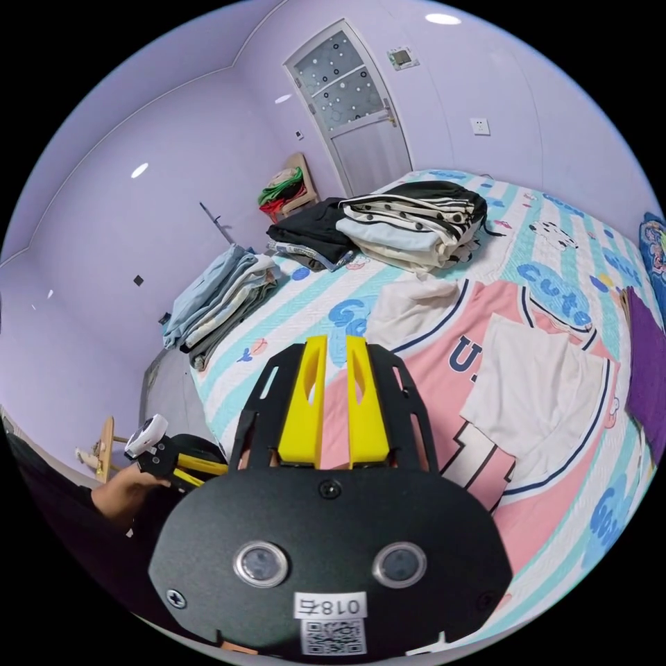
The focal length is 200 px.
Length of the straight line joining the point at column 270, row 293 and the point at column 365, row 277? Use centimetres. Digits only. 25.5
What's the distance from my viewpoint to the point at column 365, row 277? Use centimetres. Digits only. 42.1
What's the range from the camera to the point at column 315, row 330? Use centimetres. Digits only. 37.6
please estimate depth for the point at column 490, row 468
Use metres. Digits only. 0.152
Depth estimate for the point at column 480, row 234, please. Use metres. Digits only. 0.361
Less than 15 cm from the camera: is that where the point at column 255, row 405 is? Yes
